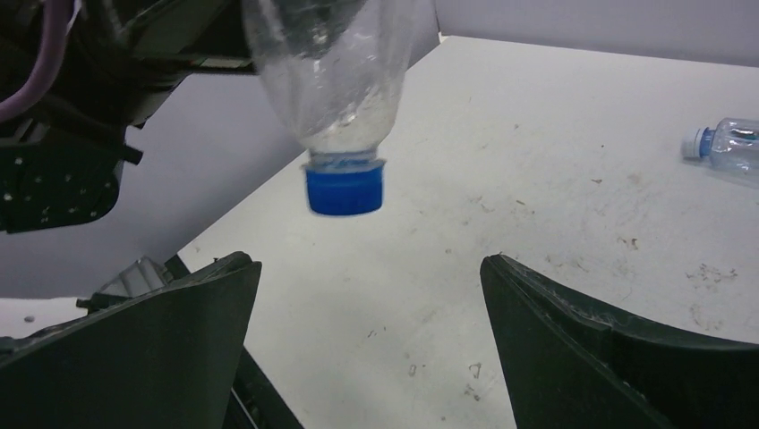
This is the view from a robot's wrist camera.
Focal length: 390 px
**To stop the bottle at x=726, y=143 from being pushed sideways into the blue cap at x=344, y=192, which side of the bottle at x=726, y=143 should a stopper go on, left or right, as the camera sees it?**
left

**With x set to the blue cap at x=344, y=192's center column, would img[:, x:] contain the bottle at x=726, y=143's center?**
yes

